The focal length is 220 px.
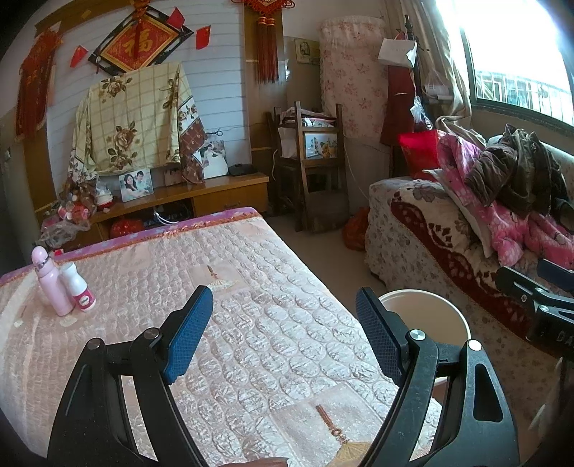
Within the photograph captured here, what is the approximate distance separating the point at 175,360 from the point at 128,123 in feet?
5.469

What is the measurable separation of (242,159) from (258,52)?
941 millimetres

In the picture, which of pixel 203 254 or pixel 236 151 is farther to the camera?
pixel 236 151

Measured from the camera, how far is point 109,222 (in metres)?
1.170

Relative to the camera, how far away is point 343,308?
35.1cm

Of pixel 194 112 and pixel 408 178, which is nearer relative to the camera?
pixel 408 178

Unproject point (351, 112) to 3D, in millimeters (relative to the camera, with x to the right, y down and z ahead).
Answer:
(513, -918, 1431)

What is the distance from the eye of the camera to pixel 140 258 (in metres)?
0.516

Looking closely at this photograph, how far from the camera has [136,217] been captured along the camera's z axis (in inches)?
51.77

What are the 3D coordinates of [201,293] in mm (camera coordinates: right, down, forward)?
(-39, 28, 96)

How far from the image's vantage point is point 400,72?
3.313ft

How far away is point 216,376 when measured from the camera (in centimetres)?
24.1

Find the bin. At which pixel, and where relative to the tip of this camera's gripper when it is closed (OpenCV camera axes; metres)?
[423,305], offset (0.358, 0.147, 0.330)

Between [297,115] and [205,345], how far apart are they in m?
1.353

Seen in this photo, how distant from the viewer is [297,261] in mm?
488

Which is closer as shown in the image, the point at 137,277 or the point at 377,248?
the point at 137,277

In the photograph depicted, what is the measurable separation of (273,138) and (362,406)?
1.779 meters

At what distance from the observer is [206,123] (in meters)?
1.451
